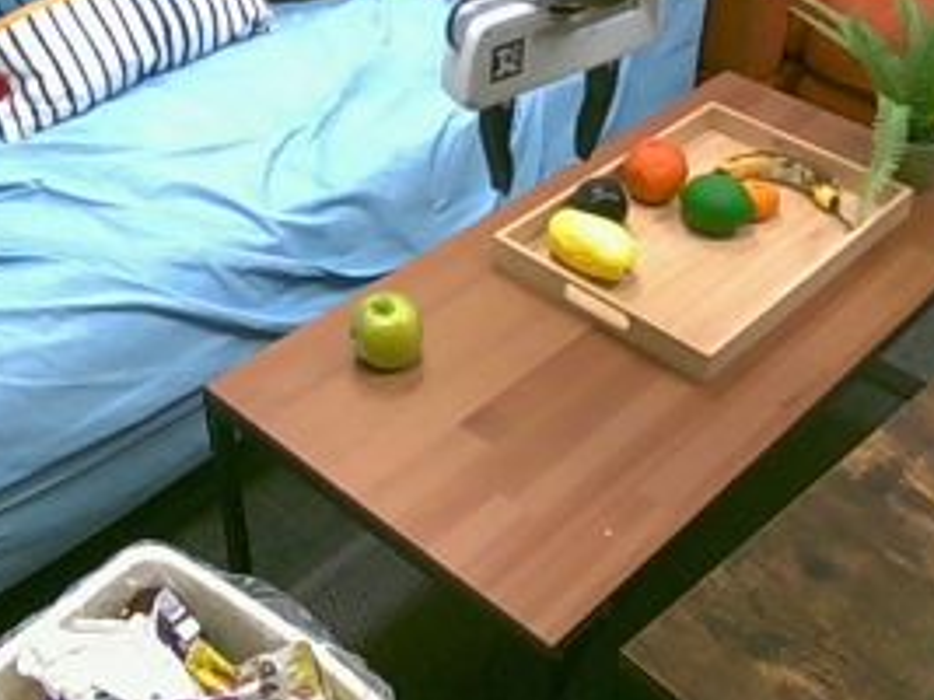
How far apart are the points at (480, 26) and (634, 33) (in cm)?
16.4
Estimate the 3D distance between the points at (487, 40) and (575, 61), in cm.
9.9
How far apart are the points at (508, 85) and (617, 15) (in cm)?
11.2
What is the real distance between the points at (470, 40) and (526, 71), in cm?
6.8
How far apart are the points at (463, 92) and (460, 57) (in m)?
0.027
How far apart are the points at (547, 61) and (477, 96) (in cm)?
6.8
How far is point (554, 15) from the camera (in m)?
1.044
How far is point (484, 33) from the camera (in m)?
1.017
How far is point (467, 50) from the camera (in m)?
1.018
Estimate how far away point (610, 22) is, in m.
1.096
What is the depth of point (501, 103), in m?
1.076
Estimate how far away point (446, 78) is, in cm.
104.5
